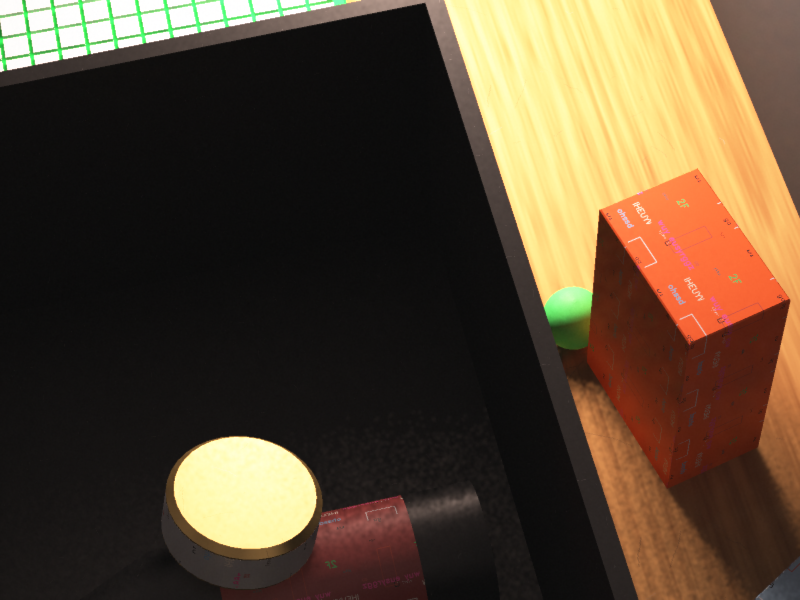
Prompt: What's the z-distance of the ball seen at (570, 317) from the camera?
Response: About 133.3 cm

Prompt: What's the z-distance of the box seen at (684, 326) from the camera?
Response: About 117.6 cm

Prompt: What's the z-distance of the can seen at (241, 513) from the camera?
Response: About 116.9 cm

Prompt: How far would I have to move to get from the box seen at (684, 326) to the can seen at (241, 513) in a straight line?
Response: About 25.7 cm

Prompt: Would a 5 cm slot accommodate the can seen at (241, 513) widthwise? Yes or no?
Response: No

